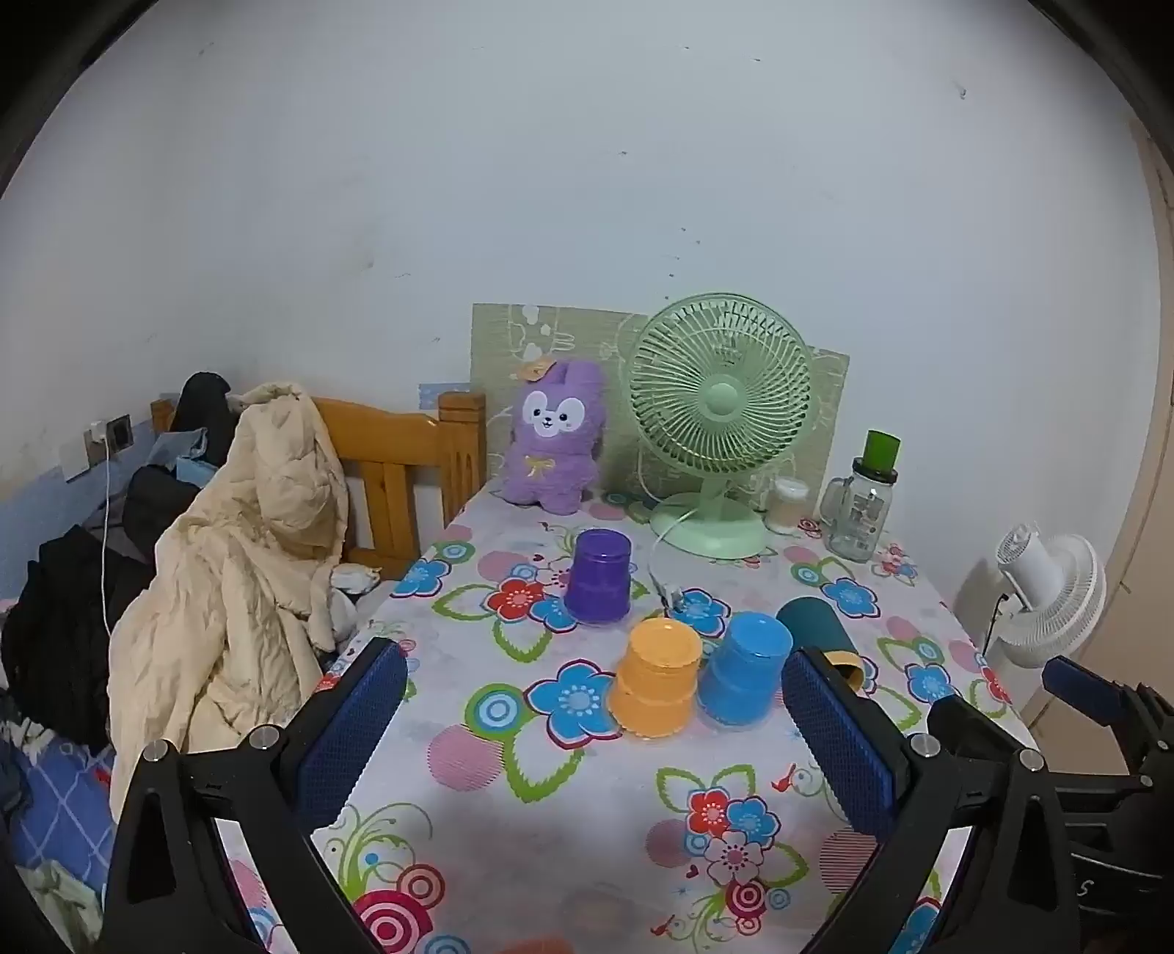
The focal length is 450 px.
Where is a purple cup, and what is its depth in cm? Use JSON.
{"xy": [596, 597], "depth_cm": 42.2}
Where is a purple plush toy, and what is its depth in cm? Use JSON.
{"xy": [548, 468], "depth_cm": 62.7}
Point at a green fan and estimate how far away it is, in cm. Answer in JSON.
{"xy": [715, 372], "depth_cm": 44.9}
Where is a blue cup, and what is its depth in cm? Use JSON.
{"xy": [739, 680], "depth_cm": 30.9}
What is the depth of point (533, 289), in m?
0.624
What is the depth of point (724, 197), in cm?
52.8
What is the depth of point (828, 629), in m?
0.364
